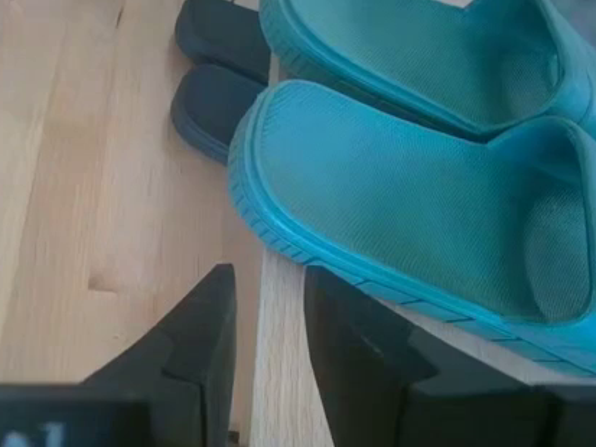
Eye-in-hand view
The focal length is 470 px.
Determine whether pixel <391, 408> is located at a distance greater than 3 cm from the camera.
Yes
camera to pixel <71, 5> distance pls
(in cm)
38.4
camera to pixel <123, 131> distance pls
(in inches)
14.1
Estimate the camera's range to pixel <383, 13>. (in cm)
24.9
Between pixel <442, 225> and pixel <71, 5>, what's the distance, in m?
0.369
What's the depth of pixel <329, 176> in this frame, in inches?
7.5
